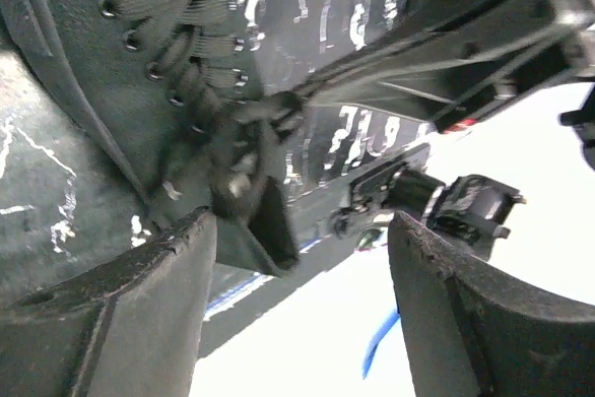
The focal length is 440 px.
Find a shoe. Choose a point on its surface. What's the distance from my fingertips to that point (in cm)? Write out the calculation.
Where the fingertips would meet: pixel (299, 213), depth ≈ 14.9 cm
Shoe: pixel (125, 19), depth ≈ 16.3 cm
Forward = object depth − fingertip depth = 16.3 − 14.9 = 1.4 cm
Right of the fingertips ≈ -6.5 cm
Down from the fingertips ≈ -7.0 cm
Distance = √(forward² + right² + down²) = √(1.4² + (-6.5)² + (-7.0)²) = 9.7 cm
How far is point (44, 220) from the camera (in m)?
0.21
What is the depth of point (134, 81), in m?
0.18
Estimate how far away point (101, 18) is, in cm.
15.9
